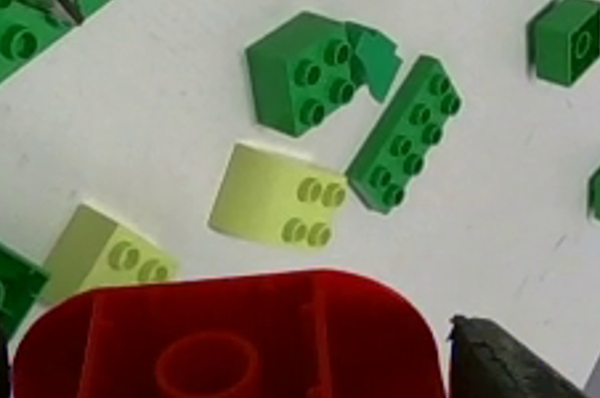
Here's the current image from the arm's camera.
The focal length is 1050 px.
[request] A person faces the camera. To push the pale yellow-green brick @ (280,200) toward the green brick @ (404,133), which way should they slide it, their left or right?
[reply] left
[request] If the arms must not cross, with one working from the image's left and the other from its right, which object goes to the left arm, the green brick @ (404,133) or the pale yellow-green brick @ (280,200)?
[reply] the pale yellow-green brick
